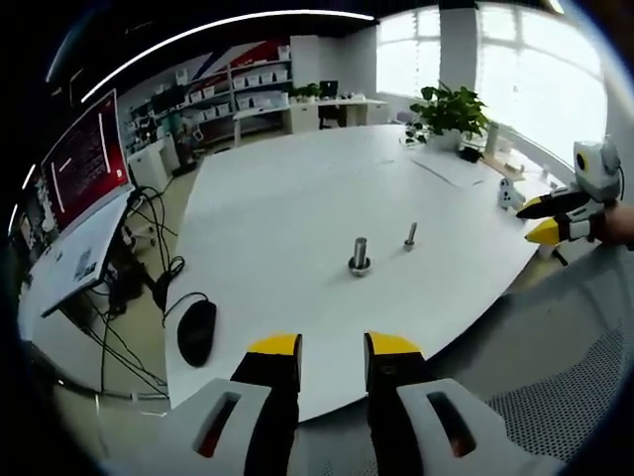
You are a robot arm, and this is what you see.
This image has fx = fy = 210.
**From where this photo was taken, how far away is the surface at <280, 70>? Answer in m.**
Somewhere near 3.532 meters.

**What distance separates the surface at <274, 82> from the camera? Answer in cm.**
Close to 367.5 centimeters.

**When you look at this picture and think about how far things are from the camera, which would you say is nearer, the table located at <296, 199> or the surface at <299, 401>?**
Looks like the surface at <299, 401>.

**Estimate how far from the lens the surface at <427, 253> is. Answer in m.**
Depth: 0.380 meters.

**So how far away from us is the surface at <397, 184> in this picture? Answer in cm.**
Roughly 58.0 centimeters from the viewpoint.

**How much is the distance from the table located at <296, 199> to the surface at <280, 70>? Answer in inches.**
194.5 inches

